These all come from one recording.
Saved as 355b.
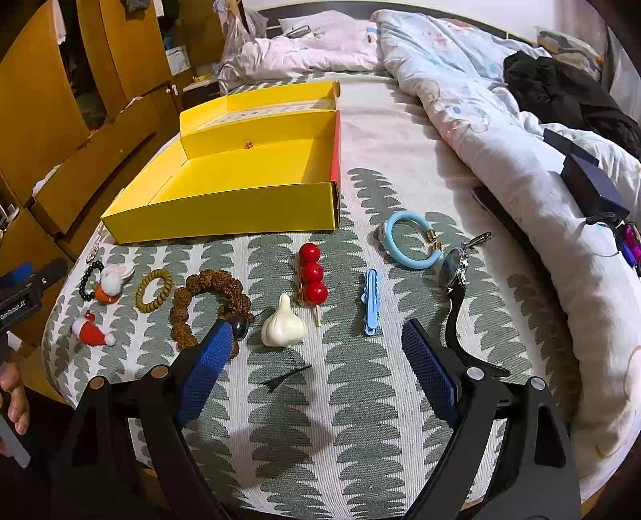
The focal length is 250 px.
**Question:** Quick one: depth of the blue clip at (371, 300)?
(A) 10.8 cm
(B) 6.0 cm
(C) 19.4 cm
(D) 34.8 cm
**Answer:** (C)

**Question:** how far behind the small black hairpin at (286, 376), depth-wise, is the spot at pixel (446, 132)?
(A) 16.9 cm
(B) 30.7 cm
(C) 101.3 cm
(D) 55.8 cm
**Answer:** (A)

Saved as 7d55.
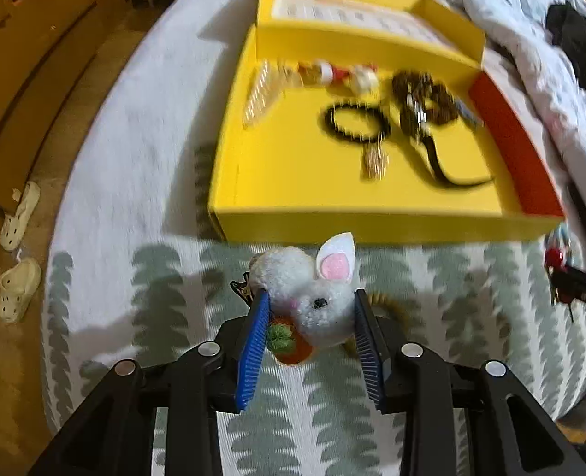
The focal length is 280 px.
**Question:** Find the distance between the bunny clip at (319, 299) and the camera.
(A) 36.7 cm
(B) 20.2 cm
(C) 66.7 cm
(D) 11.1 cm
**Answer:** (D)

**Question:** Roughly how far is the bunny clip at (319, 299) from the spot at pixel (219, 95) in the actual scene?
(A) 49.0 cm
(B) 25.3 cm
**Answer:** (B)

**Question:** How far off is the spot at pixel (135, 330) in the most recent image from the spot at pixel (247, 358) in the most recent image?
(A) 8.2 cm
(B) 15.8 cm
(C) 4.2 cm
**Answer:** (B)

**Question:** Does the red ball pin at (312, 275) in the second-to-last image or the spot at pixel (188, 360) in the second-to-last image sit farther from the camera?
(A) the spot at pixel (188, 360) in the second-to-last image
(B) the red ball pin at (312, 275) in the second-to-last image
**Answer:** (B)

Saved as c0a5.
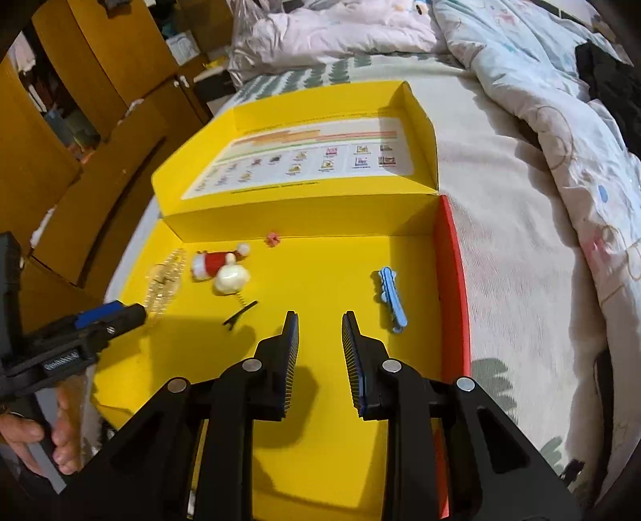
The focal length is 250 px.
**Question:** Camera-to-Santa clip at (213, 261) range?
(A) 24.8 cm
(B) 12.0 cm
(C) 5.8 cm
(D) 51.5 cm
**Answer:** (A)

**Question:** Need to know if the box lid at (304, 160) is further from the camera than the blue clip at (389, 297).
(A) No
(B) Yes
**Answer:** (B)

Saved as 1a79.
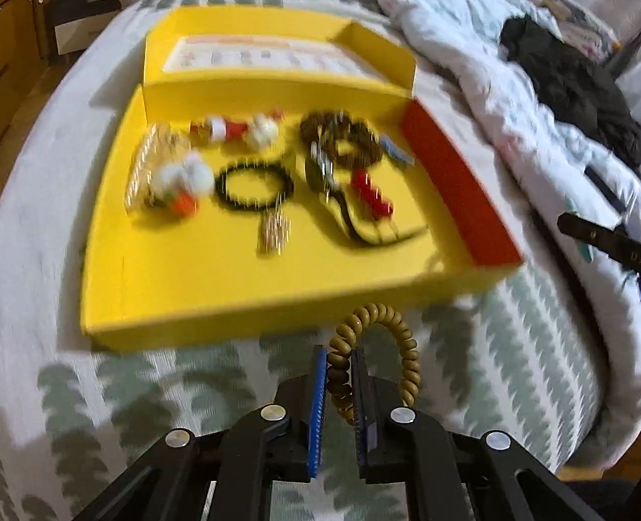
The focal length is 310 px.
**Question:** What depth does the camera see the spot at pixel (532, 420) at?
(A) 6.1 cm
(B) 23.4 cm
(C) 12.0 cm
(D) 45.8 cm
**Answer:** (B)

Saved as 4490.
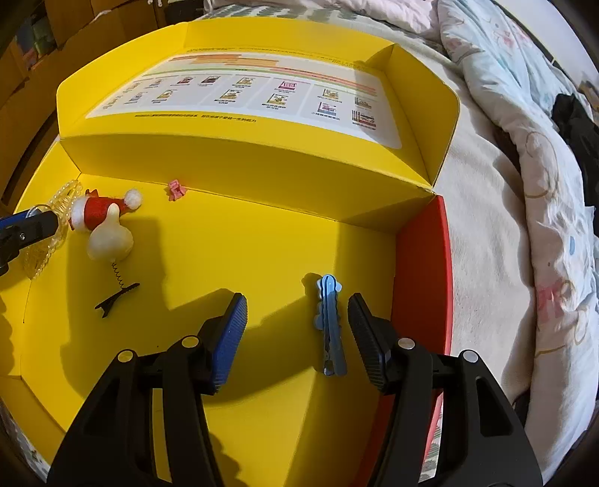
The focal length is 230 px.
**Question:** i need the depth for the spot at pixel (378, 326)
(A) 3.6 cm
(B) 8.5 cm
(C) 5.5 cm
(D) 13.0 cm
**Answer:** (B)

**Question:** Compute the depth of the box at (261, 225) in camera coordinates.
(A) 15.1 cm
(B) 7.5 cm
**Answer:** (A)

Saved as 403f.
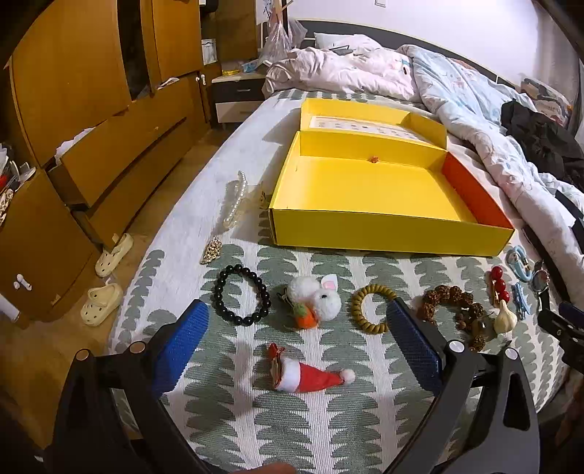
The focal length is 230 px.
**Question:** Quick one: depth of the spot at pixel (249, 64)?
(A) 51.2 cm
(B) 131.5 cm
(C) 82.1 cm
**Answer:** (B)

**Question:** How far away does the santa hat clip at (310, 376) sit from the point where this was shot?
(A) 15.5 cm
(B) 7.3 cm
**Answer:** (A)

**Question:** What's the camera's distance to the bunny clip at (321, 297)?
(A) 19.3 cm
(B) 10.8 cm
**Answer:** (A)

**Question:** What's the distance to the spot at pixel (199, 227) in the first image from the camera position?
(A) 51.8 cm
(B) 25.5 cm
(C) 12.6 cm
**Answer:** (B)

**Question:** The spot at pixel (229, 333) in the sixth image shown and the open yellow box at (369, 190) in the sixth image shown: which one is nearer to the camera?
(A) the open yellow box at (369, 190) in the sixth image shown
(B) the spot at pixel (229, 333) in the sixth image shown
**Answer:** (B)

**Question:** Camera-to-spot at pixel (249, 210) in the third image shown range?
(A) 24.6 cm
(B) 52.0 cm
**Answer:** (A)

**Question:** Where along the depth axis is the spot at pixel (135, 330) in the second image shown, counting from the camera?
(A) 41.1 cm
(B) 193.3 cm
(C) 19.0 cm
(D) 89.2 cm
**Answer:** (C)

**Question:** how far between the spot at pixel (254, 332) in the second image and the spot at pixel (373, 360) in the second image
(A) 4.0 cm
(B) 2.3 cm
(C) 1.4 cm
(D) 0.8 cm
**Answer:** (A)

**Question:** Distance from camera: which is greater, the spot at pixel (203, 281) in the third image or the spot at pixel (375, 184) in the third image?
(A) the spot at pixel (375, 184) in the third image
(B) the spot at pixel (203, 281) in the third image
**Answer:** (B)

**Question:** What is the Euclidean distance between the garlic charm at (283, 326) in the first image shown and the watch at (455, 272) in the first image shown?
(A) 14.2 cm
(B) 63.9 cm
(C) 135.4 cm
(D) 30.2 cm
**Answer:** (A)

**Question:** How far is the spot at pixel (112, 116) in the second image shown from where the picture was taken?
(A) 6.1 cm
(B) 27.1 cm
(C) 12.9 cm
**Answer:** (B)

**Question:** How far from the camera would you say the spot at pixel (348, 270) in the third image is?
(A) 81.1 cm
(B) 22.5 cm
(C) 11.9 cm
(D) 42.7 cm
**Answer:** (B)

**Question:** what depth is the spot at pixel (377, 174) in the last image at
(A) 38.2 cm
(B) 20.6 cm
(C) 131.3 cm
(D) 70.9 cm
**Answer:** (A)

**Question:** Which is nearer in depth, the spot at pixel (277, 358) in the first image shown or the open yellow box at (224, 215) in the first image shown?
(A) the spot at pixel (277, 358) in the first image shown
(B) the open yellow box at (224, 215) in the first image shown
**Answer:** (A)

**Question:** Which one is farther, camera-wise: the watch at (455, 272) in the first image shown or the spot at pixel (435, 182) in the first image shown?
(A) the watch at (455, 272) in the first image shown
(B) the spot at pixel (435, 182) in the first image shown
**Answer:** (B)

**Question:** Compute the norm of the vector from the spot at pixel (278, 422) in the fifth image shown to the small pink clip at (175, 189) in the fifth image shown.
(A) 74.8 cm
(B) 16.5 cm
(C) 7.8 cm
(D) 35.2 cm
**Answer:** (B)

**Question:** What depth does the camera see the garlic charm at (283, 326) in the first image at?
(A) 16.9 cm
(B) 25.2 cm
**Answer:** (A)

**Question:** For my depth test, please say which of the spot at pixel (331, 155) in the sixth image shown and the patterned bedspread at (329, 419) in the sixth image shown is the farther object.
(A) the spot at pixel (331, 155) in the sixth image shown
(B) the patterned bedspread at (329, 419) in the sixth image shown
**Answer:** (A)

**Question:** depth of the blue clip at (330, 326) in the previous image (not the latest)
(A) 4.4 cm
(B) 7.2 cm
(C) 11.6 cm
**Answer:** (C)

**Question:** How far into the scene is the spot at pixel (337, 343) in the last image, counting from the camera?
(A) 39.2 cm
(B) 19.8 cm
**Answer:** (B)

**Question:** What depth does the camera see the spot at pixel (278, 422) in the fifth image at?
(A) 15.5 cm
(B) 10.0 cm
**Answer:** (B)

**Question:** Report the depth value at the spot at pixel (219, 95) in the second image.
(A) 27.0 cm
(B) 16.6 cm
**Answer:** (A)

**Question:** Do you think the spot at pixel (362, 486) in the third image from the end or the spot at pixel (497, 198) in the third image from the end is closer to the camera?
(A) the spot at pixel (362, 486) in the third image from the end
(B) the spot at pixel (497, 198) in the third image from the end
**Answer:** (A)

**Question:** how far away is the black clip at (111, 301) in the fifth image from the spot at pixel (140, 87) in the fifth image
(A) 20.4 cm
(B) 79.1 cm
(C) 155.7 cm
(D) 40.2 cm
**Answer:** (A)

